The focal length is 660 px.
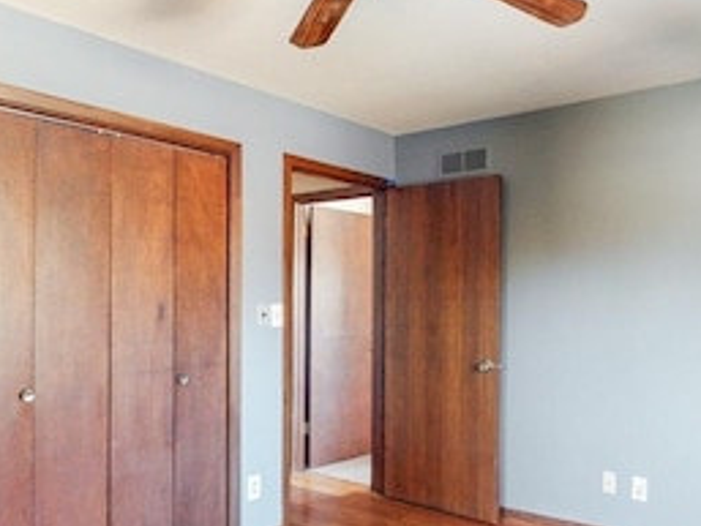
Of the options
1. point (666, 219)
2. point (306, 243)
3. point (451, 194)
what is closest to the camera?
point (666, 219)

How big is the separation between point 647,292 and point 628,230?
1.13 ft

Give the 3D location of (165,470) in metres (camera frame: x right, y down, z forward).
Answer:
(-0.81, 0.95, 3.04)

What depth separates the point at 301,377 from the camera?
5.19 metres

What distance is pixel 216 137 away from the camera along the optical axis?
329cm

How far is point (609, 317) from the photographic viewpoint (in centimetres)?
332

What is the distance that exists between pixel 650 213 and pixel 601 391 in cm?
97

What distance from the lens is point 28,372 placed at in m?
2.67

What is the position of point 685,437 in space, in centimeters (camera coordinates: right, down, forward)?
(168, 87, 302)

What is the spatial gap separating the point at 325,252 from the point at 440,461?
6.74 feet

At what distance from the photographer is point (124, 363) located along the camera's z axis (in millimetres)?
2935

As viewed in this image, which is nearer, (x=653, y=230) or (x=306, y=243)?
(x=653, y=230)

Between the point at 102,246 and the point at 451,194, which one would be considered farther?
the point at 451,194

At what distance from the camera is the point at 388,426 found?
13.6ft

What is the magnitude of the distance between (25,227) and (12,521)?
43.8 inches

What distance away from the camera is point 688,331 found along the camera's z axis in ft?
9.98

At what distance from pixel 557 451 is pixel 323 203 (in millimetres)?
2476

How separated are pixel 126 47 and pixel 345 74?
95 centimetres

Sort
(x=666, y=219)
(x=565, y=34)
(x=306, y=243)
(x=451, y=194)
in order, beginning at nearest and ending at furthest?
(x=565, y=34), (x=666, y=219), (x=451, y=194), (x=306, y=243)

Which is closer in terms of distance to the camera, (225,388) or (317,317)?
(225,388)

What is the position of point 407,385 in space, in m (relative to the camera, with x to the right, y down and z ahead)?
(0.39, 0.78, 4.05)

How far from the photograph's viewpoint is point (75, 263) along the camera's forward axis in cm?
280

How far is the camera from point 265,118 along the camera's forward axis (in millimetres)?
3539
